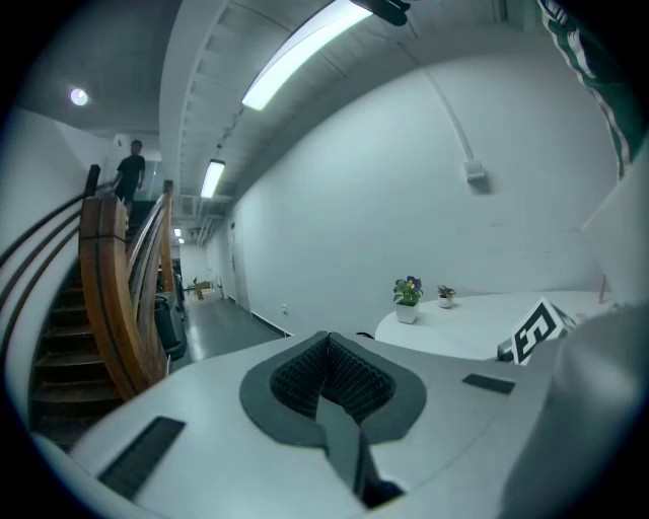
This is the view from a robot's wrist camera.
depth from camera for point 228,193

2867 millimetres.

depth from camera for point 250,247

2266 millimetres.

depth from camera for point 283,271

1647 millimetres.

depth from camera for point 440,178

622 millimetres.

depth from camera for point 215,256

4601 millimetres.

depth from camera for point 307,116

1223 millimetres.

